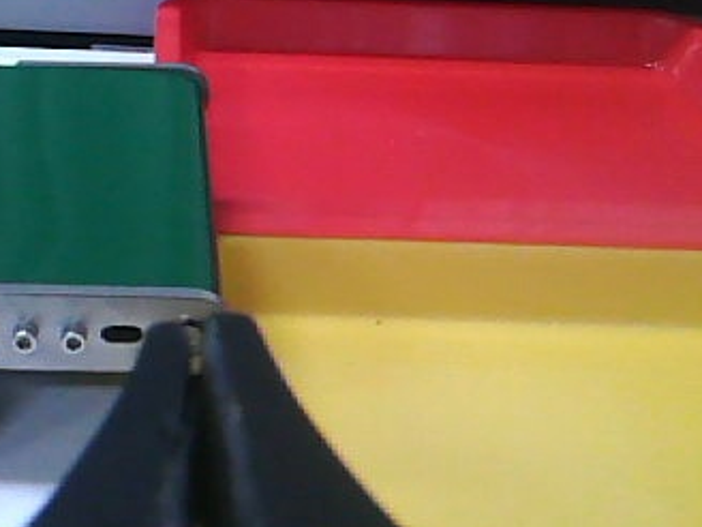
Lining up the fingers on the yellow tray seen at <630, 440> means moving them 0.141 metres right and 0.157 metres down.
Along the tool axis, the yellow tray seen at <630, 440> sits beyond the tool tip by 0.200 metres.
